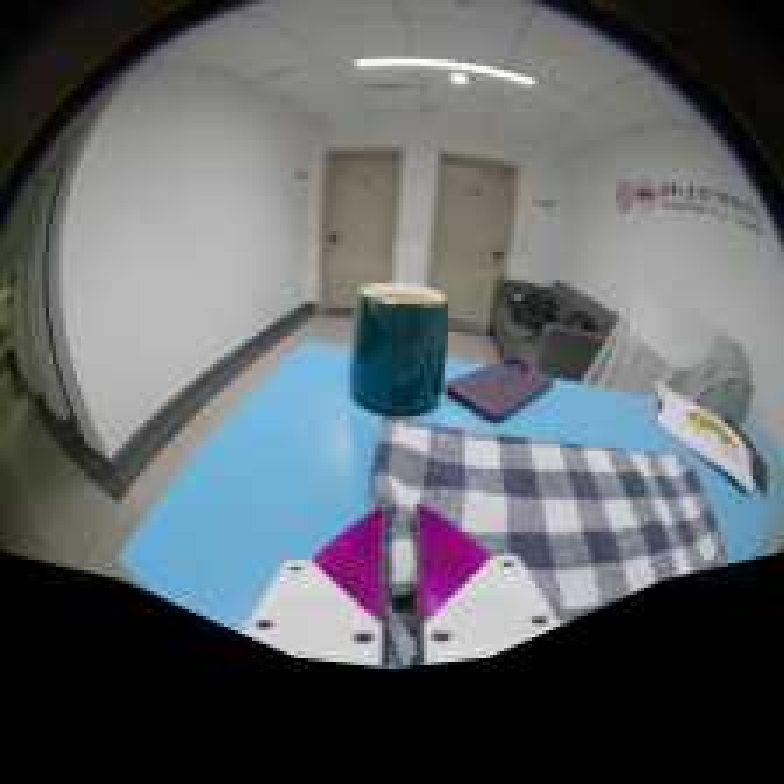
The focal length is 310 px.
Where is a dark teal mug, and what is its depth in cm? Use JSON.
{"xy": [400, 344], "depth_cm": 28.3}
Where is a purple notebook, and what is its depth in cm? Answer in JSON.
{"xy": [502, 390], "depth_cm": 36.0}
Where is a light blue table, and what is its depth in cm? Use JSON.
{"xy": [264, 456], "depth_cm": 24.5}
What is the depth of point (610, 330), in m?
1.769
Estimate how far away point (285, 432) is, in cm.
27.8
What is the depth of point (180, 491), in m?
0.194
